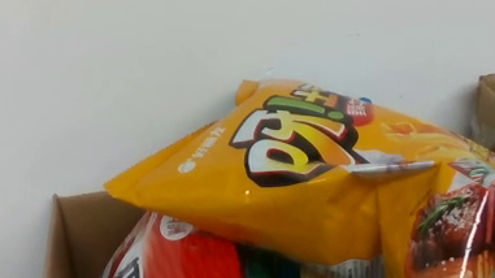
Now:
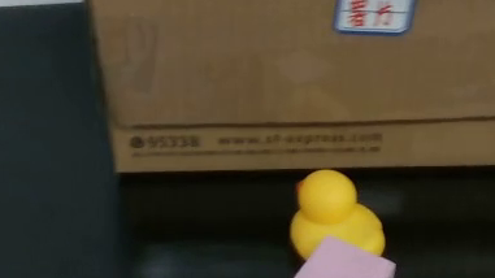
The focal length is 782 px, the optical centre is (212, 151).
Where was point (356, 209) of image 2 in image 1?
out of view
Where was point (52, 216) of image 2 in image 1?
out of view
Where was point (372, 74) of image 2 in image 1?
out of view
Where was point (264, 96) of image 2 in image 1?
out of view
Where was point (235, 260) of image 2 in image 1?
out of view
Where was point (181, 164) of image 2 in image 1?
out of view
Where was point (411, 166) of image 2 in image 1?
out of view
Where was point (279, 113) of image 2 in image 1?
out of view
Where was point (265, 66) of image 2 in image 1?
out of view
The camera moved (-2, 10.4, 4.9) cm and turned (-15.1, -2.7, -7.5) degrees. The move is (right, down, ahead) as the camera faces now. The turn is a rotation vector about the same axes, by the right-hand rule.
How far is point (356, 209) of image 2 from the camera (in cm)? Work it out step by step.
Same point in image 1: out of view, so can't triangulate
Estimated depth ≈ 42.0 cm
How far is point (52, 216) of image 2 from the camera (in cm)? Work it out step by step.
Same point in image 1: out of view, so can't triangulate
Estimated depth ≈ 45.2 cm
